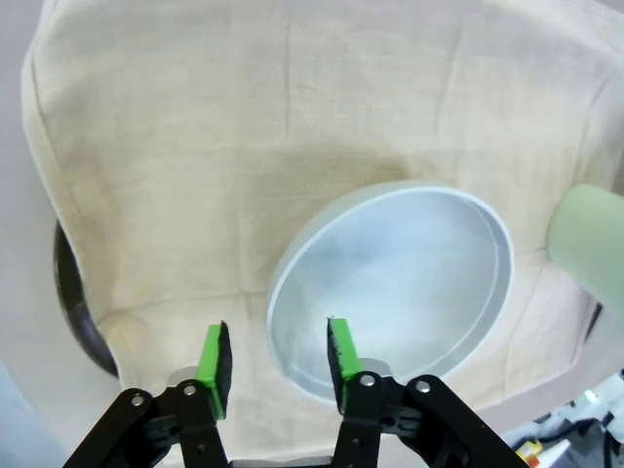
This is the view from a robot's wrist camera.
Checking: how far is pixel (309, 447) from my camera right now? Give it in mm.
240 millimetres

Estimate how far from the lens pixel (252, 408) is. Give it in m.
0.221 metres

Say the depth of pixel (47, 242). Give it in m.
0.156 metres

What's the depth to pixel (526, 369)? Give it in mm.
265 millimetres

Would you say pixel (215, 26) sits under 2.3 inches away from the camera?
No

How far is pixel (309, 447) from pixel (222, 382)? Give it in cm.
16.8 centimetres

